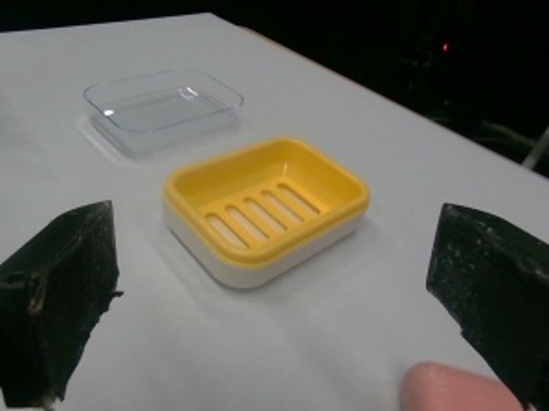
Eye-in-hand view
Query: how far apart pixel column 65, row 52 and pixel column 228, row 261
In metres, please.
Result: About 0.402 m apart.
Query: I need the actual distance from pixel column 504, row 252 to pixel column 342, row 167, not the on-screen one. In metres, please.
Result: 0.233 m
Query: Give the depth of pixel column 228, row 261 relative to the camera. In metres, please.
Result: Looks like 0.220 m.
